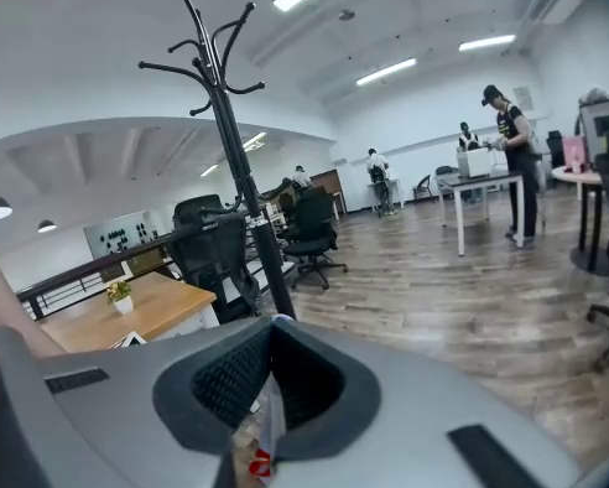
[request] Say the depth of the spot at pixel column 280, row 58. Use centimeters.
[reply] I'd estimate 233.2 cm.
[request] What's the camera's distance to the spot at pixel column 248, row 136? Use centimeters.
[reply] 451.3 cm.
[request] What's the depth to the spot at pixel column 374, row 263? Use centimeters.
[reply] Somewhere near 221.5 cm.
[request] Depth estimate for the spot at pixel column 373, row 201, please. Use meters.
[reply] Around 4.945 m.
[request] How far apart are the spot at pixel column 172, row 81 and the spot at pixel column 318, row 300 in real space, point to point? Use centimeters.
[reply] Estimated: 274.7 cm.
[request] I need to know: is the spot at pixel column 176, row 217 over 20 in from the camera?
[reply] yes
